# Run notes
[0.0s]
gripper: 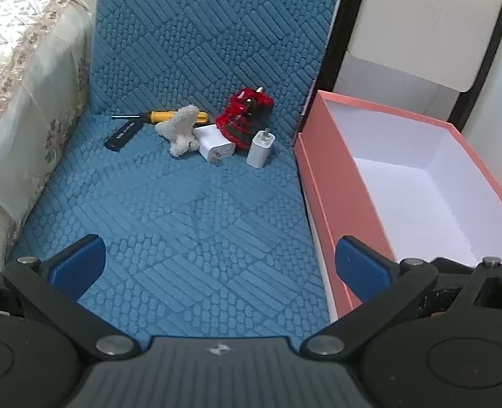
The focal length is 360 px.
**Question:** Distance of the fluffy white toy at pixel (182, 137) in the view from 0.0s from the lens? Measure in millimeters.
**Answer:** 535 mm

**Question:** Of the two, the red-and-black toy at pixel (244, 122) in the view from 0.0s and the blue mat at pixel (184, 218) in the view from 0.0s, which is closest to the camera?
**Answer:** the blue mat

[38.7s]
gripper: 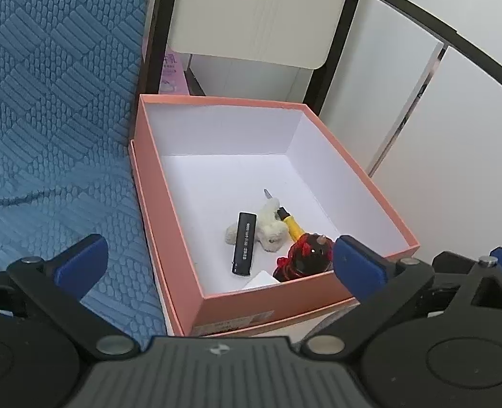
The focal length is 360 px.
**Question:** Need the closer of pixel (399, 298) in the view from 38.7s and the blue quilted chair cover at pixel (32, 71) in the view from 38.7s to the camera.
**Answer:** pixel (399, 298) in the view from 38.7s

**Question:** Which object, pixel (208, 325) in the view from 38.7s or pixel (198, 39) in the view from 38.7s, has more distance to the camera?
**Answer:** pixel (198, 39) in the view from 38.7s

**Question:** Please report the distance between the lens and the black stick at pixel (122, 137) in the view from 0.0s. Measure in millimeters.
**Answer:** 541 mm

